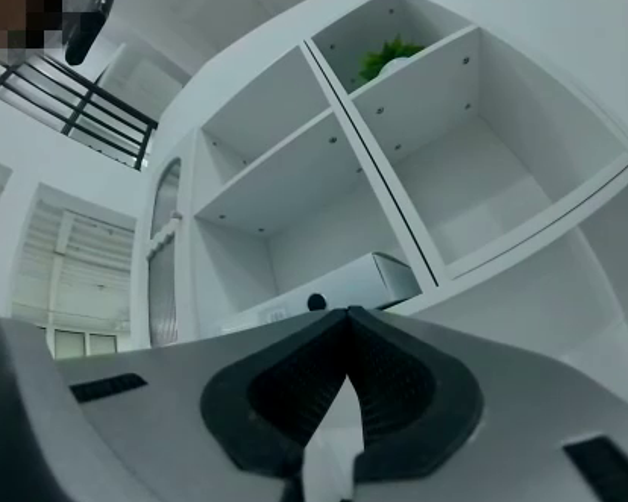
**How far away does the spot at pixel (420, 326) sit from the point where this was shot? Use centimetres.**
9.0 cm

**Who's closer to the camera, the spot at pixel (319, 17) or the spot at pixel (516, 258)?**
the spot at pixel (516, 258)

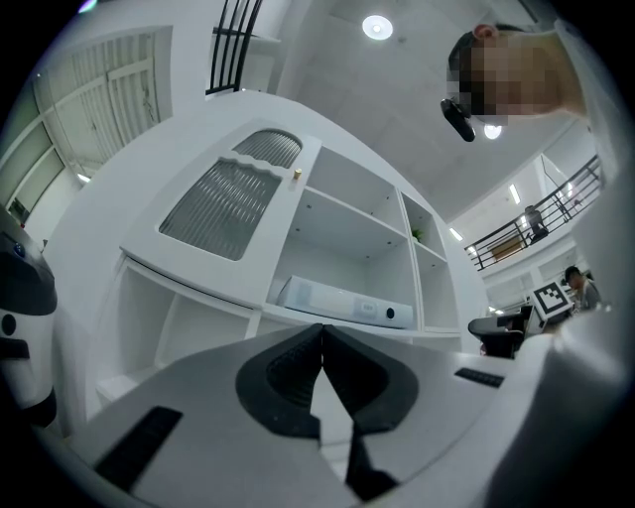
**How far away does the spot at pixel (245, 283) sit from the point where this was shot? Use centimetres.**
22.0 cm

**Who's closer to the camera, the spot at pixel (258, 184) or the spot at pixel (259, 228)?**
the spot at pixel (259, 228)

